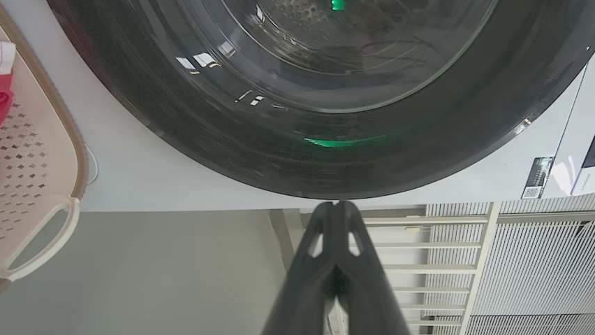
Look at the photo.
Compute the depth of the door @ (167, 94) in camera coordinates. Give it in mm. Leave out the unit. 381
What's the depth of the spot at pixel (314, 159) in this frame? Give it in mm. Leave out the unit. 401
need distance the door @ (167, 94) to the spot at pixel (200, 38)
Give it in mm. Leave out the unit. 69
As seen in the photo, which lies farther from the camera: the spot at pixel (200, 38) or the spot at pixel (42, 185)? spot at pixel (42, 185)
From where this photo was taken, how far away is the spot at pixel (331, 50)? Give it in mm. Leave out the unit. 393
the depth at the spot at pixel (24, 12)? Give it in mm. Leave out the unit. 384
